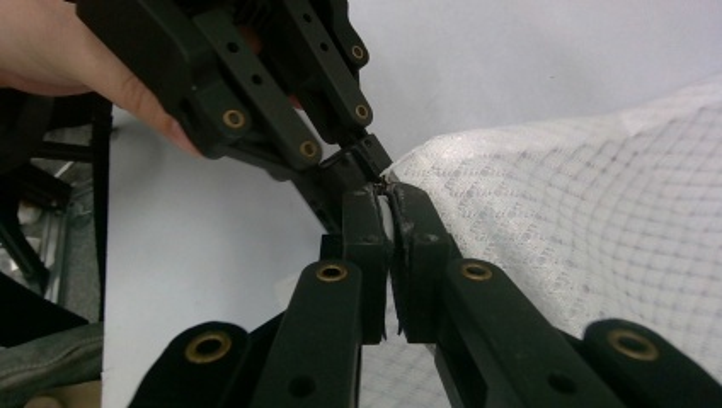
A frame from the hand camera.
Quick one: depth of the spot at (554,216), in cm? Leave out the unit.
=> 14.4
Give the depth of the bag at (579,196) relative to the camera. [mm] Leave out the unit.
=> 149
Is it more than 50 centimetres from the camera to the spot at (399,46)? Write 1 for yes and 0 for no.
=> 0
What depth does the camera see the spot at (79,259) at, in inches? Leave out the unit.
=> 42.3
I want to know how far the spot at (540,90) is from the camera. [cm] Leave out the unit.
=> 18.4
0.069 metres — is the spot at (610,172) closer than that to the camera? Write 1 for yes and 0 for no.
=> 0
